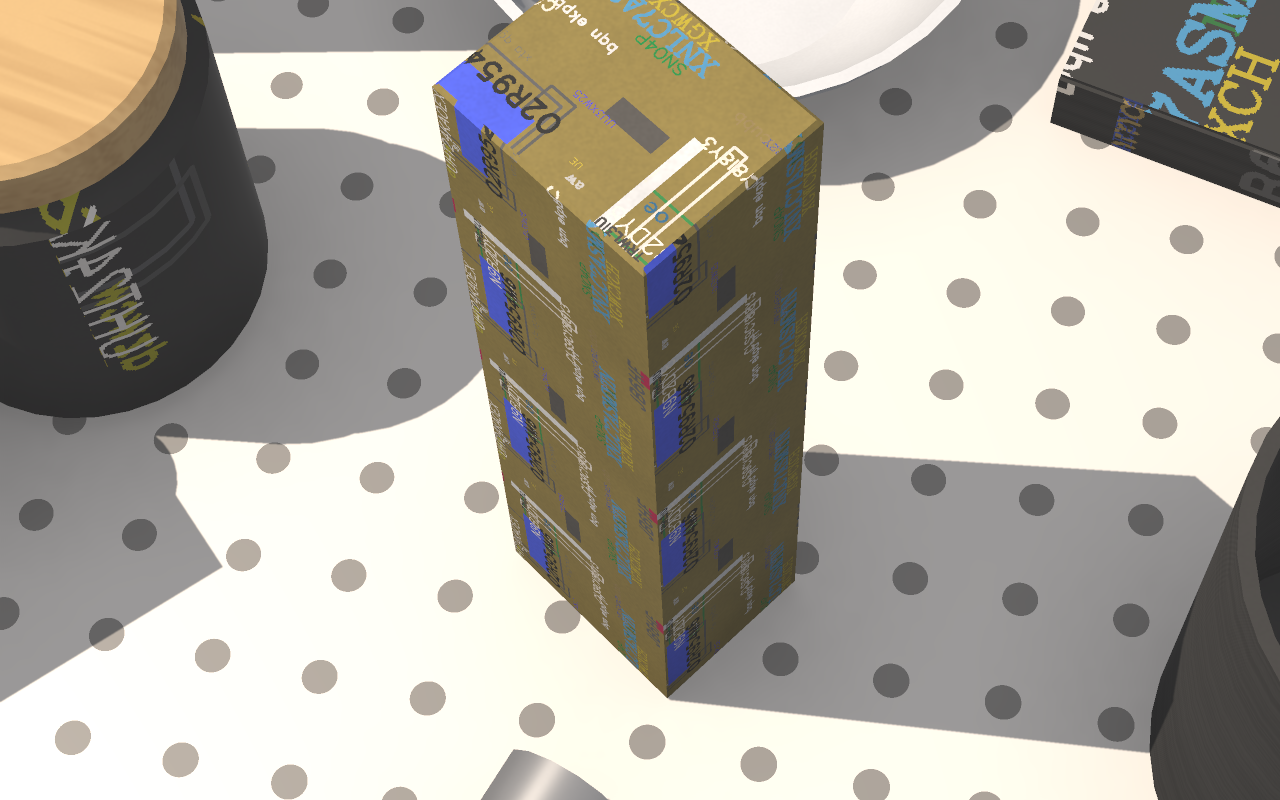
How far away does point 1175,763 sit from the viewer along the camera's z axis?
1.664ft

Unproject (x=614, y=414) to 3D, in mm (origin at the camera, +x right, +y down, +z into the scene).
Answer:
(-4, 2, 435)

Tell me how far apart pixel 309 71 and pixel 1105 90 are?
0.601ft

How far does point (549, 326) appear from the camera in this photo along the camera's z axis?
1.412 ft

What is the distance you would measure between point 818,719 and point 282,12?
0.704 feet

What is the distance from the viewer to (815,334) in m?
0.58

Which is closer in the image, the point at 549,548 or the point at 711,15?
the point at 549,548

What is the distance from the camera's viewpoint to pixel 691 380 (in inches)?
16.65

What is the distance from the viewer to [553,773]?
19.93 inches

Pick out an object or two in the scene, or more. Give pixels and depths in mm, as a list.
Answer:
- box (640,312): 391 mm

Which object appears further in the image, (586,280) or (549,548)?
(549,548)

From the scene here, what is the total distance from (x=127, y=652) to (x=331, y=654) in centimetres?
4.3

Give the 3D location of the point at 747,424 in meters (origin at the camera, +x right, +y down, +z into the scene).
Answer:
(0.019, 0.004, 0.458)

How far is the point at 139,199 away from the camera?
505 mm

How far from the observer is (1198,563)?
0.55 meters

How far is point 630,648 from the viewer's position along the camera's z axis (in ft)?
1.75

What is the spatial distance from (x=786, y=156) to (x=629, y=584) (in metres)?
0.14

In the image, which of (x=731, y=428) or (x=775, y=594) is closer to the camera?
(x=731, y=428)
